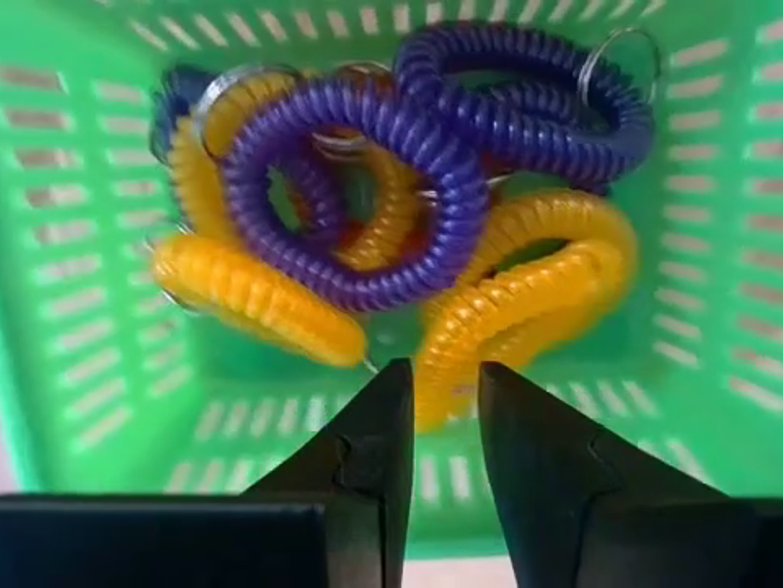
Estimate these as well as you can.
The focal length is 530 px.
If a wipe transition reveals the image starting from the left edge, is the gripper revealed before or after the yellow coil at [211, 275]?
After

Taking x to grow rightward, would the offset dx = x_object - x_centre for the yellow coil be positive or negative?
Negative

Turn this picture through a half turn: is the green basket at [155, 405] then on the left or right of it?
Right

